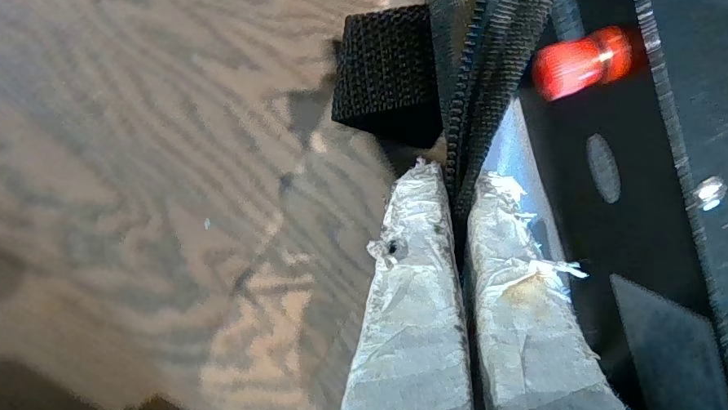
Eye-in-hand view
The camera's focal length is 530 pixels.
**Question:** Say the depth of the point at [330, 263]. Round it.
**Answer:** 0.36 meters.

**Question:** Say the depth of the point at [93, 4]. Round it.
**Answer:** 0.37 meters.

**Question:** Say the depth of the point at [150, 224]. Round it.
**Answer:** 0.39 meters.

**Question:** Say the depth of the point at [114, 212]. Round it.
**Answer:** 0.40 meters.

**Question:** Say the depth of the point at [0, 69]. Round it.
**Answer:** 0.40 meters.

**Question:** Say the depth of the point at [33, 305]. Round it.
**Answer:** 0.44 meters.

